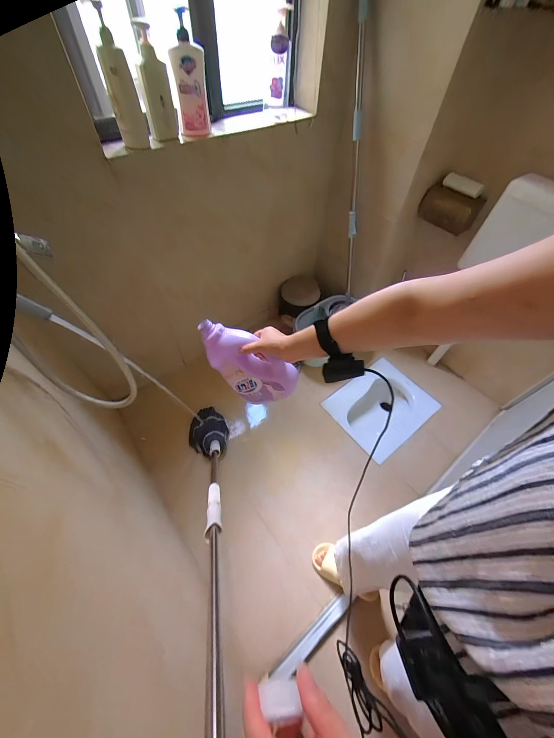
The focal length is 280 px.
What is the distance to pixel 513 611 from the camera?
8.30 inches

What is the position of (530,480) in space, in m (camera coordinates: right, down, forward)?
(0.181, 0.080, 0.204)

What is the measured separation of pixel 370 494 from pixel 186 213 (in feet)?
4.596

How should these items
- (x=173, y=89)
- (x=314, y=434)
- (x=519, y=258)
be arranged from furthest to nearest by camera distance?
(x=314, y=434)
(x=173, y=89)
(x=519, y=258)

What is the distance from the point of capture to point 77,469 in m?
0.563

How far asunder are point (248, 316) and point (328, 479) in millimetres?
956

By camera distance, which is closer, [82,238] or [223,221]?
[82,238]

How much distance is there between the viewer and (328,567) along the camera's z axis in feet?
3.414

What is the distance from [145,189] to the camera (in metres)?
0.972

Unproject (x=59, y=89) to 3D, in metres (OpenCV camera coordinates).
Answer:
(-0.515, -0.664, 0.676)

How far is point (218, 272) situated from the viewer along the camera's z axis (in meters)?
1.397

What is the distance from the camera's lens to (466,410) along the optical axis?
4.862 feet

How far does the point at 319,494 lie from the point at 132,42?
1826mm

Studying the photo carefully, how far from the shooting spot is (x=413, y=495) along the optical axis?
1252 mm

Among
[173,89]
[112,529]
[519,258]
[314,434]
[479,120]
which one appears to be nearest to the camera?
[519,258]

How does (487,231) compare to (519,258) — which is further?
(487,231)

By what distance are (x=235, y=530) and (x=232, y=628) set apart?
293 mm

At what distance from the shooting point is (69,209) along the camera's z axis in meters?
0.892

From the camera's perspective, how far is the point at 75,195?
874 mm

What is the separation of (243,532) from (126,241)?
120.9 cm

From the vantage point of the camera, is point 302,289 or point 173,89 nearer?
point 173,89

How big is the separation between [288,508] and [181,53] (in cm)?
157.2

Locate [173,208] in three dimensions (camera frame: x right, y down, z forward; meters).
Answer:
(-0.393, -0.610, 1.084)
